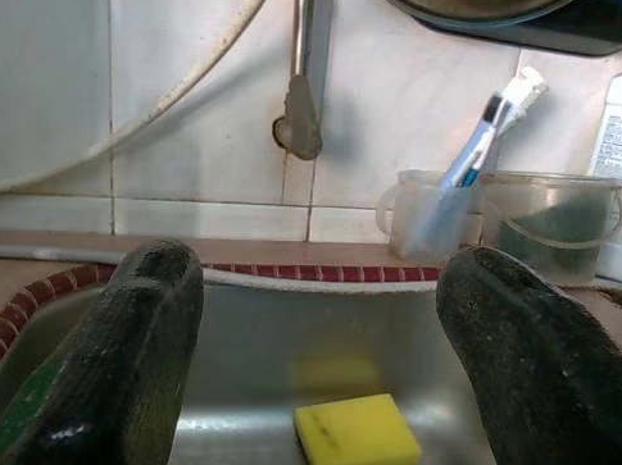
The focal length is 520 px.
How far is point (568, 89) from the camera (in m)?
0.52
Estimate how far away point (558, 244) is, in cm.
43.8
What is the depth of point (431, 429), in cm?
49.0
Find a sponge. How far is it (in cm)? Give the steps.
Location: (358, 436)
Endpoints: (300, 446), (411, 431)
Size in pixels = sqrt((411 - 300)^2 + (446 - 431)^2) = 112 px
Actual size: about 10.0 cm
Distance = focal length * actual size / size in pixels = 520 * 10.0 / 112 = 46.4 cm
